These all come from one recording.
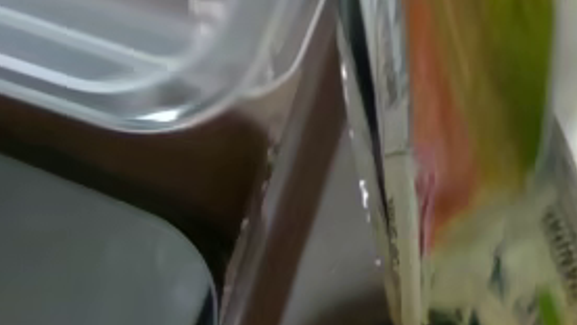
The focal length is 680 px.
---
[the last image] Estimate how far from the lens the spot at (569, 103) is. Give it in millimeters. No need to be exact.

About 183 mm

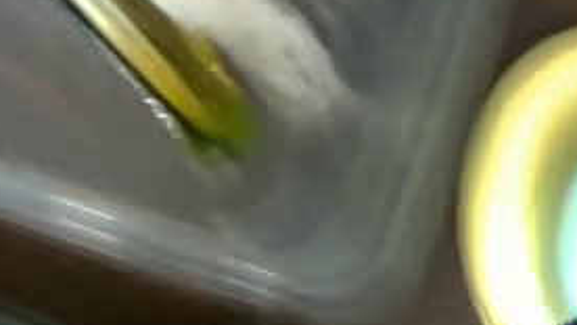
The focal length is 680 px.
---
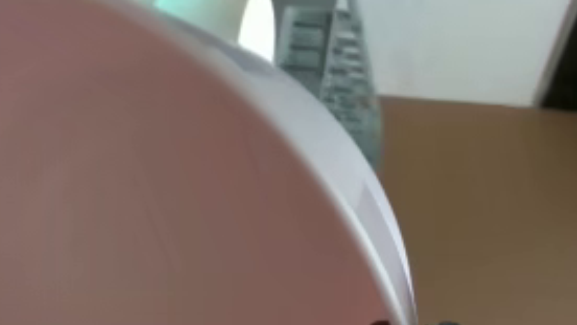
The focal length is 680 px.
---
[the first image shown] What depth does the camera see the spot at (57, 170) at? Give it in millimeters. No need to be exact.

About 218 mm

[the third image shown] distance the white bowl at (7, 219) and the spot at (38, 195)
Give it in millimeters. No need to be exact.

About 8 mm

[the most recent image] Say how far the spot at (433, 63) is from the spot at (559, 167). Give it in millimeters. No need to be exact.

About 300 mm

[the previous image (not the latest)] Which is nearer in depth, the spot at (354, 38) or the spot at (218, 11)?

The spot at (218, 11)

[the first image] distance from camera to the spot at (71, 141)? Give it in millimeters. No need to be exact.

About 216 mm

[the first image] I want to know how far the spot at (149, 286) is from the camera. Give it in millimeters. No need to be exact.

About 220 mm

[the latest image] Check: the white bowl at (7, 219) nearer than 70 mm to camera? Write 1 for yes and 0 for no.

0

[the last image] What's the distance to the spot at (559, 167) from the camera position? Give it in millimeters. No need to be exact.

About 1144 mm

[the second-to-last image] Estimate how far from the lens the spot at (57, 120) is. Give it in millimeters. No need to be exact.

About 263 mm

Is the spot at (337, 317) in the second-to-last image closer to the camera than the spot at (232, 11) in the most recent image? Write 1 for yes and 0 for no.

1

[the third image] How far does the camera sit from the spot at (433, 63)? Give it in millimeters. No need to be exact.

About 1083 mm

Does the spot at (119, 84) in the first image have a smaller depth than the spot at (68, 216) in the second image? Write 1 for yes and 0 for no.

1

